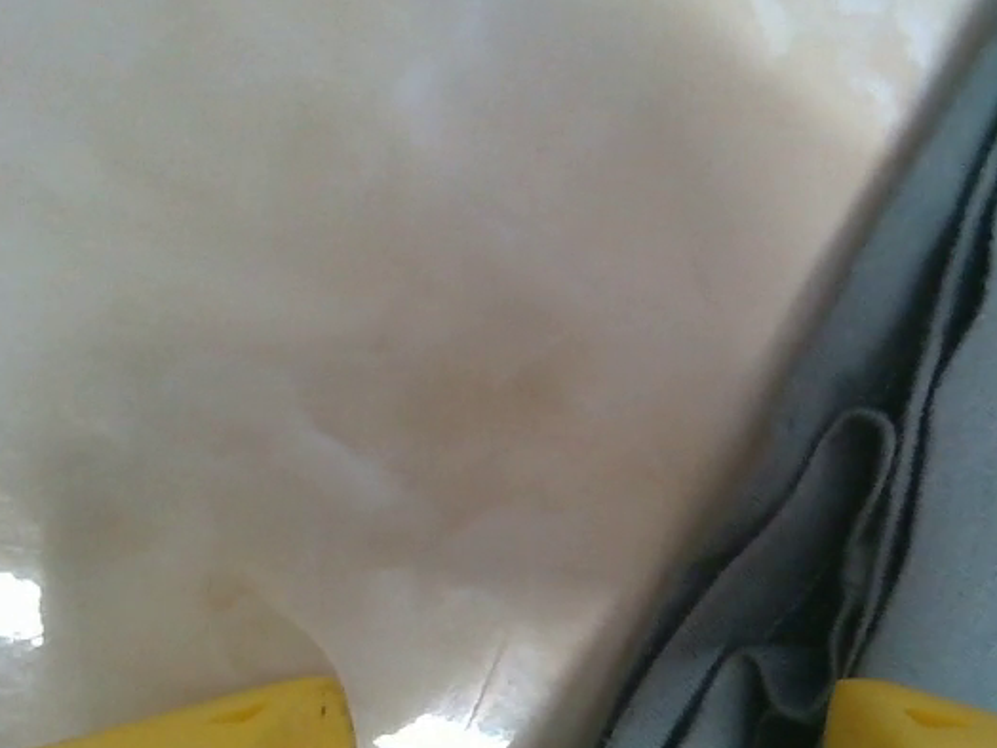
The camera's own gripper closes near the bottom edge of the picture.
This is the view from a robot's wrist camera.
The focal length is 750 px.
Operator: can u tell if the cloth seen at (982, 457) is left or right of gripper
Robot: From what I can see, right.
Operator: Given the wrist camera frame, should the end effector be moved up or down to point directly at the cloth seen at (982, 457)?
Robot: Up from the camera's view.
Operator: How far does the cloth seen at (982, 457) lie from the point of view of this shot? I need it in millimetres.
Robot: The camera is 105 mm from the cloth seen at (982, 457).
